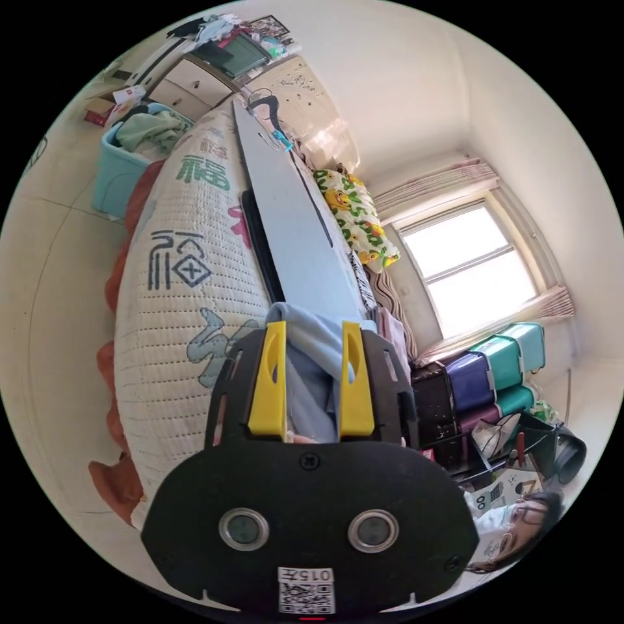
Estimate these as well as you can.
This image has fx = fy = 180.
The image puts pixel (340, 228) at a depth of 1.3 m.
The z-distance from the camera to pixel (439, 212) is 1.8 m.
The distance from the camera to pixel (359, 229) comes out to 1.3 m.
The distance between the lens and pixel (386, 288) is 1.6 m.
Pixel (364, 161) lies at roughly 1.8 m from the camera.
Taking depth into account, pixel (439, 212) and pixel (364, 161) are 1.2 m apart.
Pixel (450, 294) appears at a camera distance of 1.8 m.
